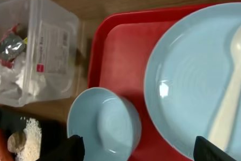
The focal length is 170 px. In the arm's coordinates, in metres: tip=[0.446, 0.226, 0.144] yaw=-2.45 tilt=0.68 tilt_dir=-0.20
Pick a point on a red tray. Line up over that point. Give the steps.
Red tray: pixel (123, 54)
Going straight down, the gripper lands at: (188, 116)
Gap right in the image: about -0.103 m
Gap up in the image: about 0.092 m
Image right, in the arm's axes = (cos(yaw), sin(yaw)) = (cos(-2.45), sin(-2.45)) = (-0.770, -0.638)
Image up, in the arm's axes = (-sin(yaw), cos(yaw)) = (0.638, -0.770)
Move = gap right * image right + gap up * image up = -0.103 * (-0.770, -0.638) + 0.092 * (0.638, -0.770) = (0.138, -0.005) m
Goal = tip + move = (0.446, 0.226) + (0.138, -0.005) = (0.584, 0.221) m
Length of the move = sqrt(0.138^2 + (-0.005)^2) = 0.138 m
Lined up to begin with (within 0.02 m)? 0.138 >= 0.02, so no
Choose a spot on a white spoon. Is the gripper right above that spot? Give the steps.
White spoon: pixel (235, 83)
Going straight down, the gripper lands at: (188, 116)
Gap right in the image: about 0.054 m
Gap up in the image: about 0.041 m
Image right, in the arm's axes = (cos(yaw), sin(yaw)) = (cos(-2.45), sin(-2.45)) = (-0.770, -0.638)
Image up, in the arm's axes = (-sin(yaw), cos(yaw)) = (0.638, -0.770)
Move = gap right * image right + gap up * image up = 0.054 * (-0.770, -0.638) + 0.041 * (0.638, -0.770) = (-0.015, -0.066) m
Goal = tip + move = (0.446, 0.226) + (-0.015, -0.066) = (0.431, 0.160) m
Length of the move = sqrt((-0.015)^2 + (-0.066)^2) = 0.068 m
Lined up (within 0.02 m)? 0.068 >= 0.02, so no
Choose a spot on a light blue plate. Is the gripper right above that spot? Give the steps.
Light blue plate: pixel (181, 80)
Going straight down, the gripper lands at: (188, 116)
Gap right in the image: about -0.009 m
Gap up in the image: about 0.046 m
Image right, in the arm's axes = (cos(yaw), sin(yaw)) = (cos(-2.45), sin(-2.45)) = (-0.770, -0.638)
Image up, in the arm's axes = (-sin(yaw), cos(yaw)) = (0.638, -0.770)
Move = gap right * image right + gap up * image up = -0.009 * (-0.770, -0.638) + 0.046 * (0.638, -0.770) = (0.036, -0.030) m
Goal = tip + move = (0.446, 0.226) + (0.036, -0.030) = (0.482, 0.196) m
Length of the move = sqrt(0.036^2 + (-0.030)^2) = 0.047 m
Lined up (within 0.02 m)? 0.047 >= 0.02, so no
